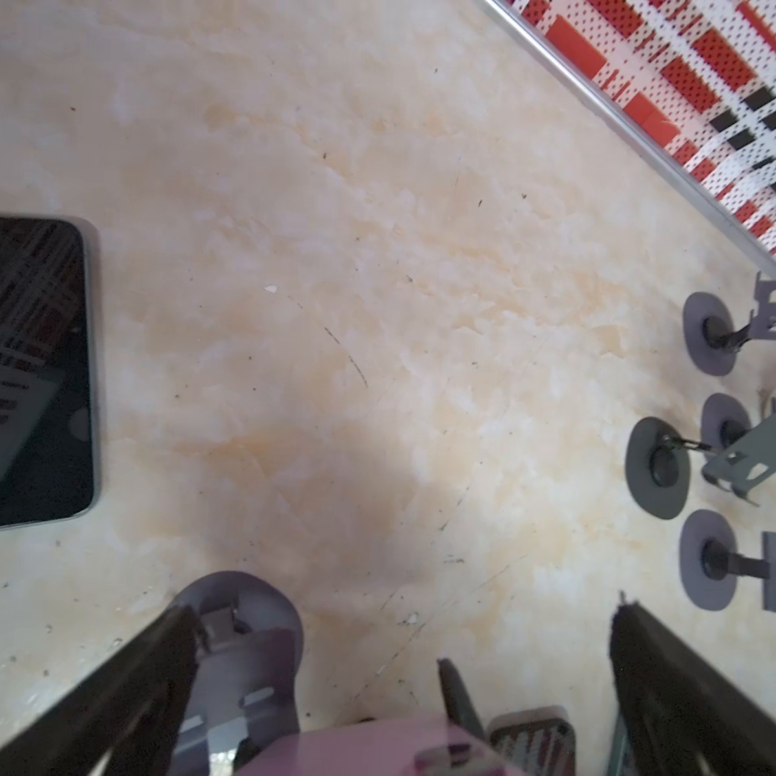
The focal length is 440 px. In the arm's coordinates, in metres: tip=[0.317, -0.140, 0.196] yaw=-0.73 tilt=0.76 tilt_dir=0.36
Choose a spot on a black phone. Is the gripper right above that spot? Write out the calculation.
Black phone: at (3, 451)
Where the gripper would land: (271, 533)
Offset right in the picture ≈ -0.131 m
Offset up in the picture ≈ 0.043 m
Picture right, in the arm's axes = (cos(yaw), sin(yaw)) = (cos(-0.73), sin(-0.73)) = (0.745, -0.667)
Picture up, in the arm's axes = (-sin(yaw), cos(yaw)) = (0.667, 0.745)
Move = offset right × picture right + offset up × picture up = -0.131 × (0.745, -0.667) + 0.043 × (0.667, 0.745) = (-0.069, 0.119) m
New position = tip + move = (0.317, -0.140) + (-0.069, 0.119) = (0.248, -0.021) m
Distance to move = √((-0.069)² + 0.119²) = 0.138 m
Lined up (within 0.02 m)? 0.138 ≥ 0.02, so no
